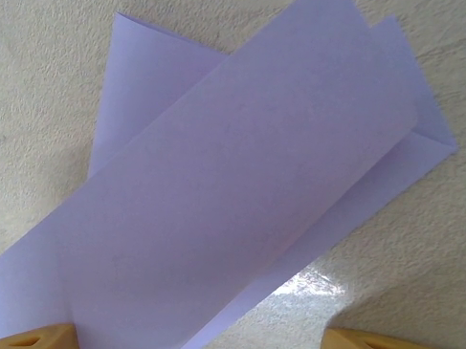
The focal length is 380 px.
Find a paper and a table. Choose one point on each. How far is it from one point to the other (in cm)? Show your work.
Paper: pixel (223, 198), depth ≈ 7.5 cm
Table: pixel (433, 265), depth ≈ 7.3 cm
Offset across the image ≈ 4.3 cm
Depth offset = 7.5 − 7.3 = 0.2 cm
Distance = √(offset across the image² + depth offset²) = √(4.3² + 0.2²) = 4.3 cm
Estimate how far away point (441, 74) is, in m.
0.062
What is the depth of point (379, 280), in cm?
7.9
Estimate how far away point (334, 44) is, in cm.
6.2
